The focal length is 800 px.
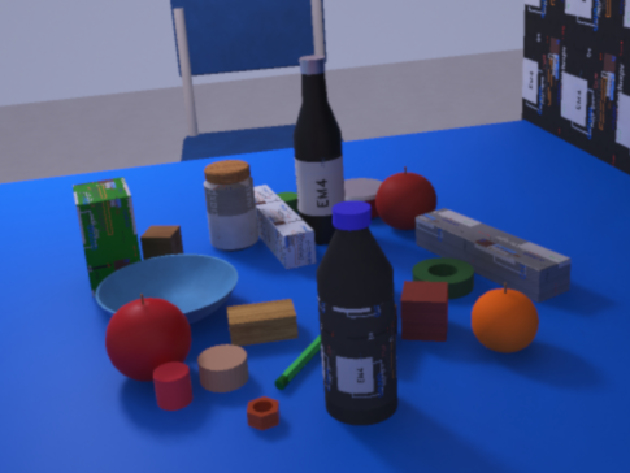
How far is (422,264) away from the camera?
897 millimetres

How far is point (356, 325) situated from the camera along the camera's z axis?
2.064ft

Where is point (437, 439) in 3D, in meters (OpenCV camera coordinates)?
(0.096, 0.160, 0.643)

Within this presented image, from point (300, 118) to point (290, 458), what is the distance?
459 millimetres

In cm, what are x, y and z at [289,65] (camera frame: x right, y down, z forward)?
(-7.4, -48.5, 225.8)

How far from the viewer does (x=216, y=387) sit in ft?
2.365

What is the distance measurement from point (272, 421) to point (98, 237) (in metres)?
0.341

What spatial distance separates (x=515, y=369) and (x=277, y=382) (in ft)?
0.697

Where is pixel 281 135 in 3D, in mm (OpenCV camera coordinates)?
(-95, -282, 2232)

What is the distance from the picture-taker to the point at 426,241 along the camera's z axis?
0.972 m

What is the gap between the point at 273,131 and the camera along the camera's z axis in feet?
7.465

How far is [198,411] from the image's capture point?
69.7 centimetres

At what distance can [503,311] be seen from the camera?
72.7 centimetres

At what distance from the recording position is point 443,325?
0.772 meters

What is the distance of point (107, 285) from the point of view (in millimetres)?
872

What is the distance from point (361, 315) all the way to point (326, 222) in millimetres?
383

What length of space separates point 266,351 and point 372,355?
169 mm
